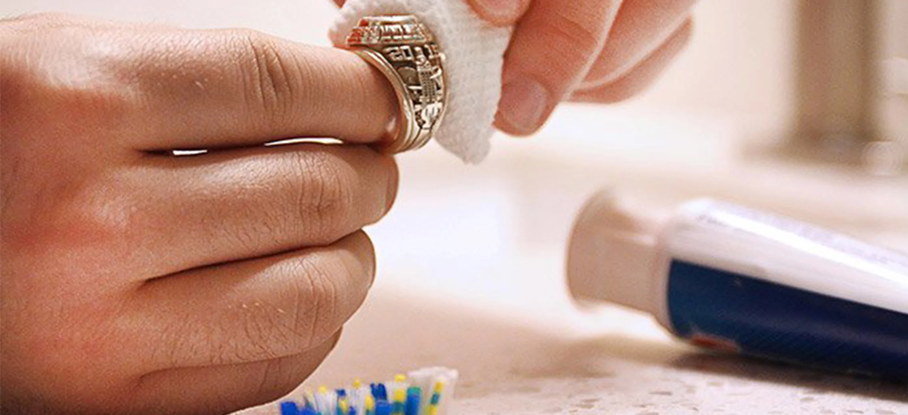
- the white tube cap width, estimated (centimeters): 2.7
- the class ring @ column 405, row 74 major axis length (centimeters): 2.5
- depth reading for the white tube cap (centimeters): 42.1
